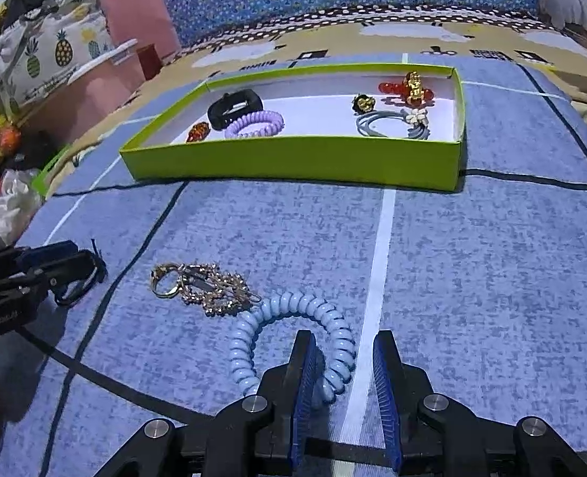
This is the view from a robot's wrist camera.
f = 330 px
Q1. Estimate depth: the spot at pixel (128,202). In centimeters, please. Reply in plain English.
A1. It's roughly 25.7 centimetres from the lens.

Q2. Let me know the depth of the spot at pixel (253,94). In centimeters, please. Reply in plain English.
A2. 30.7 centimetres.

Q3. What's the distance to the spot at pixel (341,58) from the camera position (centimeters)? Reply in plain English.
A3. Looks like 39.7 centimetres.

